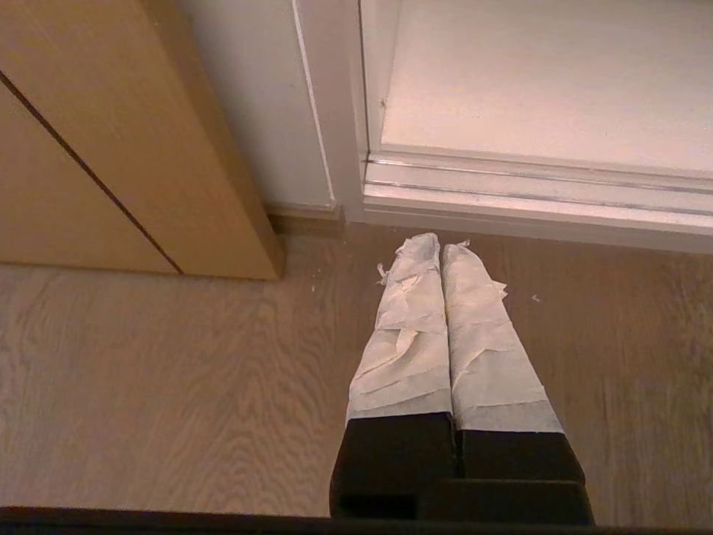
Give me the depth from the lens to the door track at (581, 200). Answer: 72.2 centimetres.
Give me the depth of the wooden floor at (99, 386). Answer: 71.3 centimetres.
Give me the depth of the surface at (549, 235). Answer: 76.3 centimetres.
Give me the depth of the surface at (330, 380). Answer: 69.4 centimetres.
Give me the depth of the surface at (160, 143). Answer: 46.9 centimetres.
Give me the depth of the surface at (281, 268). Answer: 74.3 centimetres.
